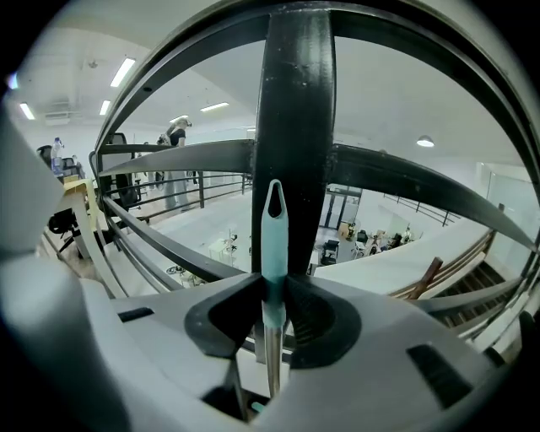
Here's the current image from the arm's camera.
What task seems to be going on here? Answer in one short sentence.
A gripper is holding a slim tool near a black metal railing.
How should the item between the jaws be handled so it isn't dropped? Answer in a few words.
Grip its handle firmly and keep it steady.
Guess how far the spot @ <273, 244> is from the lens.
approximately 0.10 m
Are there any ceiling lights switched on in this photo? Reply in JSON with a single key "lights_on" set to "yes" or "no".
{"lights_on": "yes"}
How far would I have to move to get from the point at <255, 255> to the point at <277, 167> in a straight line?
approximately 0.09 m
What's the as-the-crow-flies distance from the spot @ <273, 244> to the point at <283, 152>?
approximately 0.07 m
